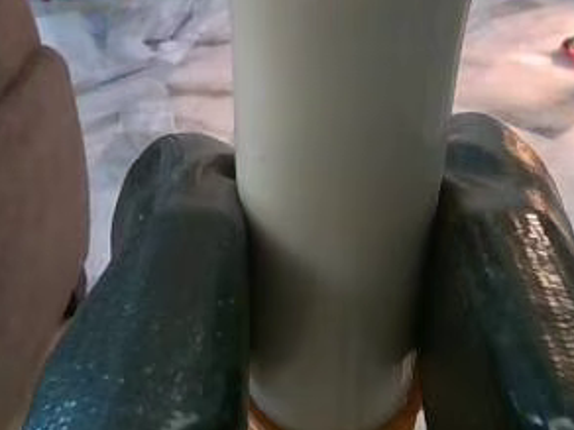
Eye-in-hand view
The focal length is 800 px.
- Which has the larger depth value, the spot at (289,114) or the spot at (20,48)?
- the spot at (20,48)
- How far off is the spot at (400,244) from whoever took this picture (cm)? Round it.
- 8 cm
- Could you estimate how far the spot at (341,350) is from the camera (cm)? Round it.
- 9 cm
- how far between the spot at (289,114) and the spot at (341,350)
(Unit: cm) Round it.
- 3 cm
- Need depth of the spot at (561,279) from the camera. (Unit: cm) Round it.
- 7 cm
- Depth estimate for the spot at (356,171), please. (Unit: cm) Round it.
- 7 cm
